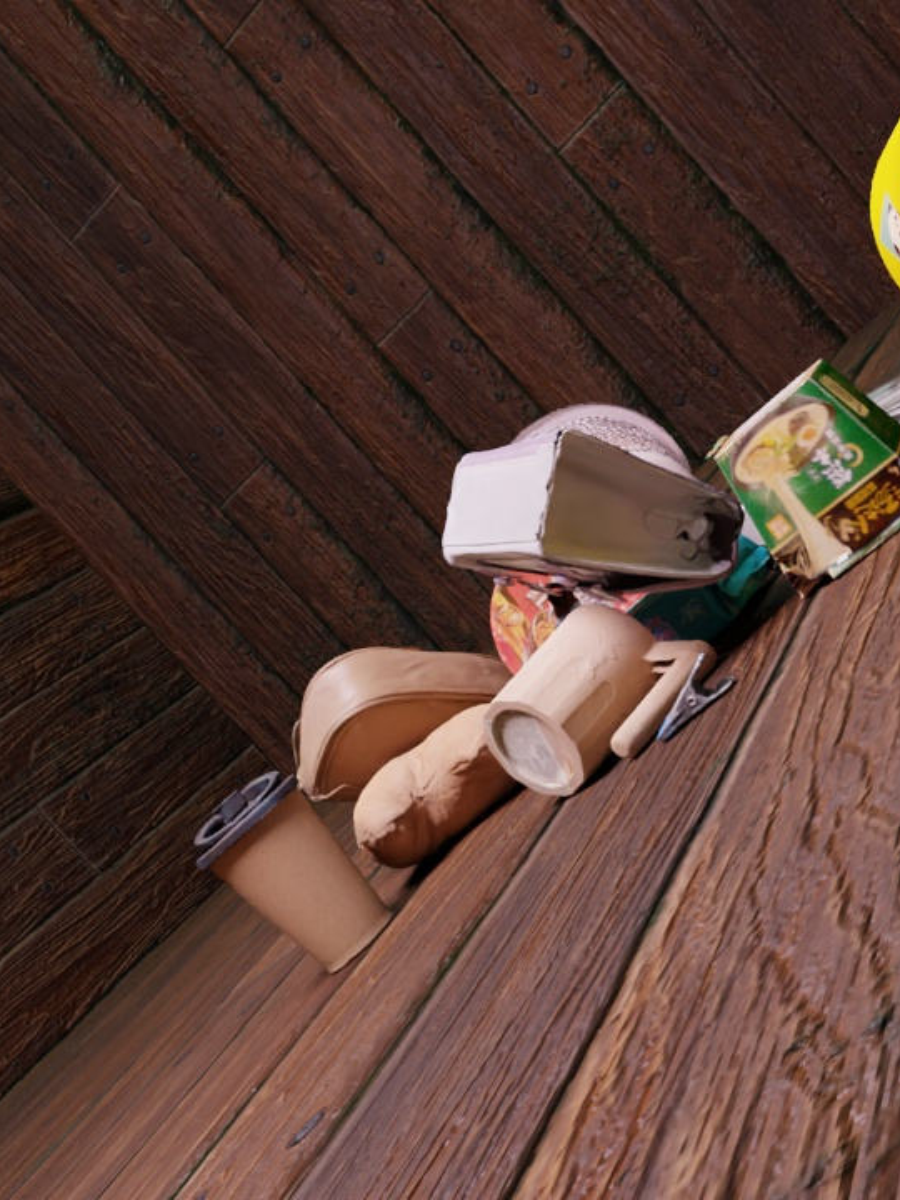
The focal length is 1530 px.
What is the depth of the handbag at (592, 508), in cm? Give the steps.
Edges: (450, 491), (742, 518)
Actual size parallel to the image plane ≈ 19.7 cm
Size in pixels = √((742 - 450)² + (518 - 491)²) = 293 px
Depth = focal length · actual size / size in pixels = 1530 · 19.7 / 293 = 102.9 cm
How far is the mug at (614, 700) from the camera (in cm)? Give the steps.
Edges: (648, 629), (514, 780)
Actual size parallel to the image plane ≈ 12.9 cm
Size in pixels = √((648 - 514)² + (780 - 629)²) = 202 px
Depth = focal length · actual size / size in pixels = 1530 · 12.9 / 202 = 97.7 cm
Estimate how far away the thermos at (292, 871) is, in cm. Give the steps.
Edges: (223, 801), (376, 937)
Actual size parallel to the image plane ≈ 14.8 cm
Size in pixels = √((376 - 223)² + (937 - 801)²) = 205 px
Depth = focal length · actual size / size in pixels = 1530 · 14.8 / 205 = 110.5 cm
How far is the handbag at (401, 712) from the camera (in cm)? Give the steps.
Edges: (302, 791), (490, 656)
Actual size parallel to the image plane ≈ 19.7 cm
Size in pixels = √((490 - 302)² + (791 - 656)²) = 231 px
Depth = focal length · actual size / size in pixels = 1530 · 19.7 / 231 = 130.5 cm
